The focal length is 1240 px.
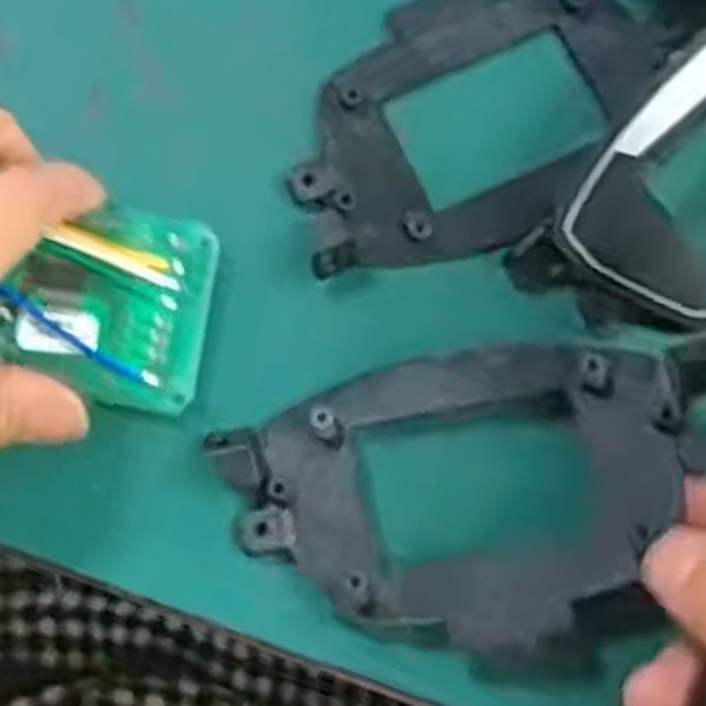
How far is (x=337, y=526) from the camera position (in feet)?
1.02

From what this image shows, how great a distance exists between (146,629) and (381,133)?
274 mm

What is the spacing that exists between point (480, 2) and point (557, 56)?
0.084 ft

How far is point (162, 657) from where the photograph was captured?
0.52m

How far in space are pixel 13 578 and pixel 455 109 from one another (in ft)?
0.91

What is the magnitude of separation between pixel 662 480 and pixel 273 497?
0.305 ft

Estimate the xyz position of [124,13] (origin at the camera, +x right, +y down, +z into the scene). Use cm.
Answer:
(-6.3, -9.4, 33.5)

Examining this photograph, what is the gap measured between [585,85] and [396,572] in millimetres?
138

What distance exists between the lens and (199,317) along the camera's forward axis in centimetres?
31.7

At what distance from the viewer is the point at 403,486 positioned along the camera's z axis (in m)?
0.32

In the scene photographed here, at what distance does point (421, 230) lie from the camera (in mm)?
330

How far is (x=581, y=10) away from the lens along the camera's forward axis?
0.34 m

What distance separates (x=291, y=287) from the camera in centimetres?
32.5

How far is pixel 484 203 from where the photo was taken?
0.33 m

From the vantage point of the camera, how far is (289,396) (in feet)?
1.05

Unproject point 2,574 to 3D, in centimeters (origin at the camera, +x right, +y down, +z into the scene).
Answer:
(-14.2, 9.0, 49.8)

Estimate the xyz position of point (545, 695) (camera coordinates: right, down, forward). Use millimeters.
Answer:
(45, 81, 315)

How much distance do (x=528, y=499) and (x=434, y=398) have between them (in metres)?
0.03
